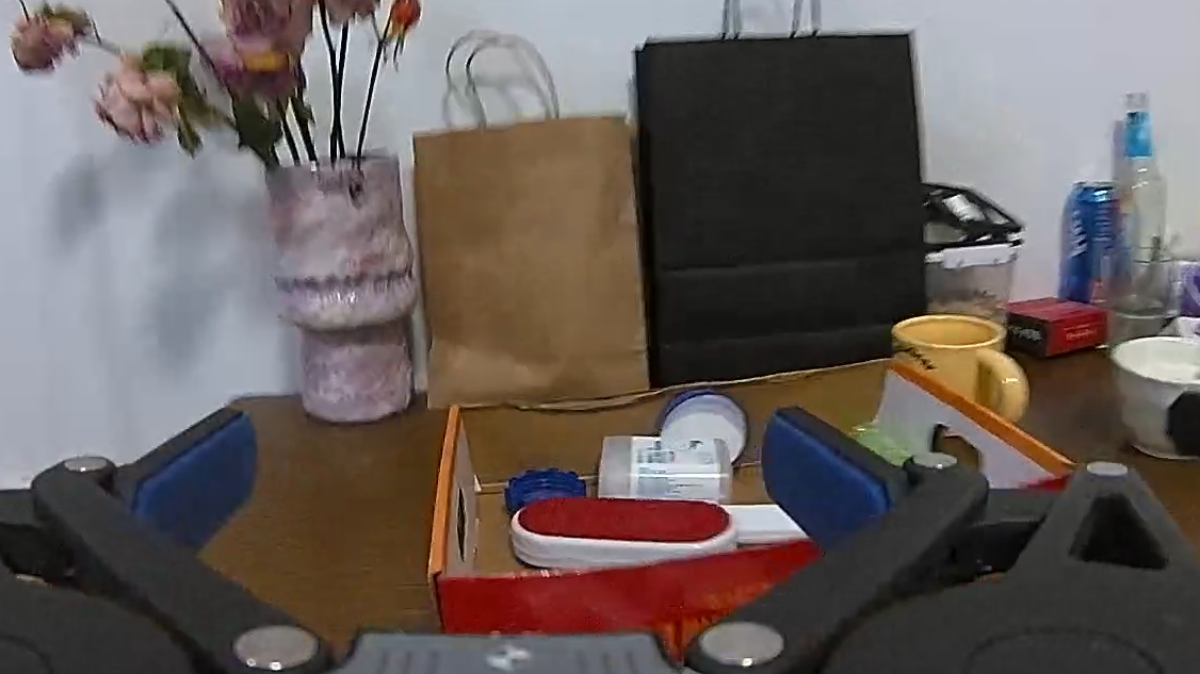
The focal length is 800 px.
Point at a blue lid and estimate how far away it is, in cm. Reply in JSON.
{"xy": [546, 487], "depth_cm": 50.0}
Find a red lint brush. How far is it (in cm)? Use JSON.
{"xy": [623, 522], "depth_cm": 43.1}
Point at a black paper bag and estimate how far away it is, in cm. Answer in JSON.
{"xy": [778, 202], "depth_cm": 65.7}
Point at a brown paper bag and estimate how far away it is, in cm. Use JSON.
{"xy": [528, 256], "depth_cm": 71.9}
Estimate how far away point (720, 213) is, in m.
0.663
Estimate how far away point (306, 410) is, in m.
0.734
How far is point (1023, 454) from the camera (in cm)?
36.5
